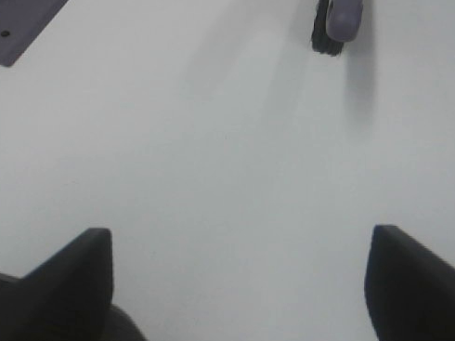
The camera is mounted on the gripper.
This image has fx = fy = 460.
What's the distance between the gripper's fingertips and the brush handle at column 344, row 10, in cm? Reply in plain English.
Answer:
About 32.1 cm straight-line.
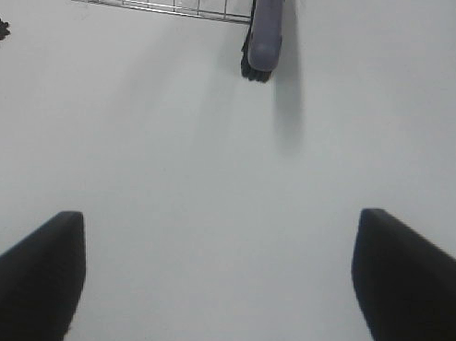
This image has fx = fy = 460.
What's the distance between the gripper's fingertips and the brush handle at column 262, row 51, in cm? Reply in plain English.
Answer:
About 30.2 cm straight-line.
